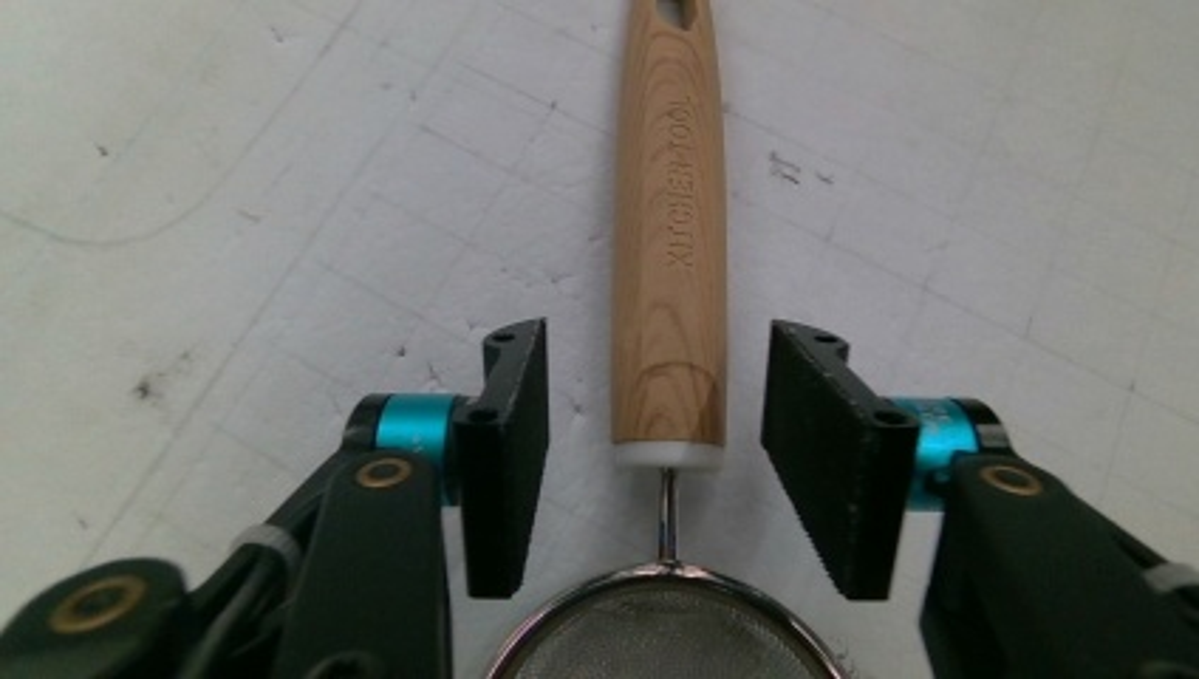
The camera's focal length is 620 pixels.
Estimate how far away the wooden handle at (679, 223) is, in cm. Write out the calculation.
Actual size ~ 2.1 cm
Opposite edges: (617, 223), (722, 223)
Apparent size = 722 - 617 = 105 px
Distance from the camera = focal length * actual size / apparent size = 620 * 2.1 / 105 = 12.4 cm
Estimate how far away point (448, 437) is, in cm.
7.6
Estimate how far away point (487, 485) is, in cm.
7.2
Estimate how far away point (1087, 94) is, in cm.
15.1
